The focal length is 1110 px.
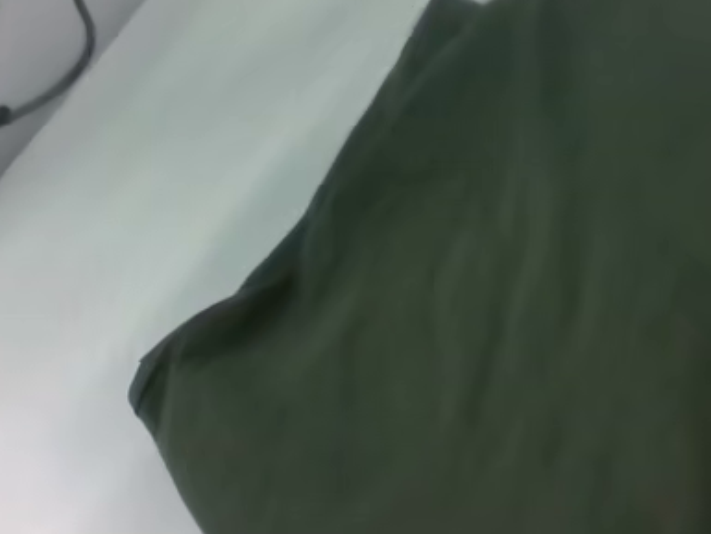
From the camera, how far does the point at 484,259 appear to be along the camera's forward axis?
1.098ft

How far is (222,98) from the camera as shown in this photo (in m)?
0.572

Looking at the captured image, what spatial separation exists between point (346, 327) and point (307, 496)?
57 millimetres

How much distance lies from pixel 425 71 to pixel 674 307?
13.9 cm

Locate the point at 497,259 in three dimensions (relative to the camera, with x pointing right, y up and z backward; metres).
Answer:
(0.042, 0.002, -0.332)

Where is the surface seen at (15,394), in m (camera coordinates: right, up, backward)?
(-0.166, -0.062, -0.544)

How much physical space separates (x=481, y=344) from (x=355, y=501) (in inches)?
2.19

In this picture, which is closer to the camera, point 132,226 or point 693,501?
point 693,501

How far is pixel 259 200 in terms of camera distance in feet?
1.585

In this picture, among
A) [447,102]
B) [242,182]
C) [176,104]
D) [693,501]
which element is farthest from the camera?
[176,104]

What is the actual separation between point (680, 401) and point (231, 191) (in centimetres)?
28.2

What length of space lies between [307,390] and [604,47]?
0.136 meters

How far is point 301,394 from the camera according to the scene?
34.9 centimetres

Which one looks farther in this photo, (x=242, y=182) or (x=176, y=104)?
(x=176, y=104)

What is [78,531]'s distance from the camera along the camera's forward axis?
1.425 feet

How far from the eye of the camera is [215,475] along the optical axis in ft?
1.154

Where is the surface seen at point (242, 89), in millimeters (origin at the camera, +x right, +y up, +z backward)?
(-57, 90, -560)

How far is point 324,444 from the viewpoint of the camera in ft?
1.085

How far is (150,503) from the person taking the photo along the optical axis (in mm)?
411

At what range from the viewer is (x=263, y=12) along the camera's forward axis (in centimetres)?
60.0

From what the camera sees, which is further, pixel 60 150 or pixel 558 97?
pixel 60 150

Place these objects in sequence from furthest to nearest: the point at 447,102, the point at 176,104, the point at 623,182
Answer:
1. the point at 176,104
2. the point at 447,102
3. the point at 623,182

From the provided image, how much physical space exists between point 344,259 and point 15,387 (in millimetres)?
246
